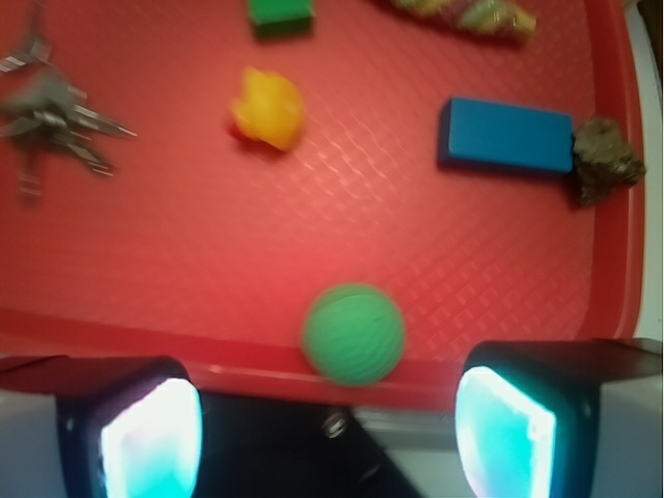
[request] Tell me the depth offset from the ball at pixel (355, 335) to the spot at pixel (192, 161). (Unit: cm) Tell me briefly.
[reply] Looks like 2.9 centimeters.
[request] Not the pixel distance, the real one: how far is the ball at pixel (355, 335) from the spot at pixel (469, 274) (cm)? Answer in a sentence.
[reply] My estimate is 7.5 centimeters.
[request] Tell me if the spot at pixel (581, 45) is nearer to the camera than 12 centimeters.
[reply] No
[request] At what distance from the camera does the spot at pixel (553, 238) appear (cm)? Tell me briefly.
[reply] Roughly 17.3 centimeters from the viewpoint.
